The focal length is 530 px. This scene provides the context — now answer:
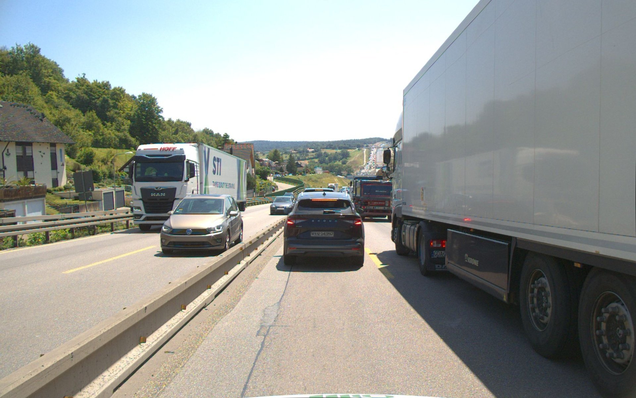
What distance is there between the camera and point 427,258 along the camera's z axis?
34.9 feet

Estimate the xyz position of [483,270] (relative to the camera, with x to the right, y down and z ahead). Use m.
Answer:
(2.12, 0.94, 7.09)

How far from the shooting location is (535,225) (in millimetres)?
5272

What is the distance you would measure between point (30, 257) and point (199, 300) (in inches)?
347

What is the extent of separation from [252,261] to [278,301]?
4.62 meters

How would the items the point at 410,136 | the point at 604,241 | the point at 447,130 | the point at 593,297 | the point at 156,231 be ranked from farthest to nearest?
the point at 156,231 > the point at 410,136 > the point at 447,130 > the point at 593,297 > the point at 604,241

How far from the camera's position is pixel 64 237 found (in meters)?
21.2

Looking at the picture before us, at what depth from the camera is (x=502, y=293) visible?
20.9ft

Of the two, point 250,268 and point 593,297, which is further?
point 250,268

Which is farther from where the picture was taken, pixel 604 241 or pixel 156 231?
pixel 156 231

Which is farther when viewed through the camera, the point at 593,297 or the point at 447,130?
the point at 447,130

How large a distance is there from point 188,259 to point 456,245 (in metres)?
6.71

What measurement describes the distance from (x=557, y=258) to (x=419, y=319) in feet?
7.27

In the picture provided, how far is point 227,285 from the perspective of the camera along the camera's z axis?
30.4 feet

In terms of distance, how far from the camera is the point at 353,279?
10035 mm

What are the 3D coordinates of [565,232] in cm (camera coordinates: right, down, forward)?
(211, 31, 465)

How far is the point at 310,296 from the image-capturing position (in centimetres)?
843

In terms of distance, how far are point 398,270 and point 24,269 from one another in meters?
7.93

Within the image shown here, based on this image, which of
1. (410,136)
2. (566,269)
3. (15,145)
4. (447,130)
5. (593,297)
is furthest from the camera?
(15,145)

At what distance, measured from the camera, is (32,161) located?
209 ft

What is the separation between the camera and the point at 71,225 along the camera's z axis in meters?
20.3

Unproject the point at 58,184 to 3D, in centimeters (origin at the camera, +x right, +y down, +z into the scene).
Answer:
(-3402, -139, 6867)

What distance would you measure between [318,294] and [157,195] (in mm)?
17392
